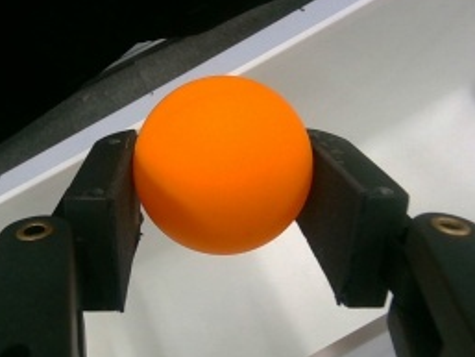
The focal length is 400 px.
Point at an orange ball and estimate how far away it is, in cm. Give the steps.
Location: (224, 154)
Edges: (133, 165), (311, 165)
Size in pixels = 311 - 133 = 178 px
Physical size: about 4.1 cm
Depth = focal length * physical size / size in pixels = 400 * 4.1 / 178 = 9.2 cm
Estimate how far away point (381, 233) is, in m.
0.075
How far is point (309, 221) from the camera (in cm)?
9.6
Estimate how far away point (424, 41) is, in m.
0.173
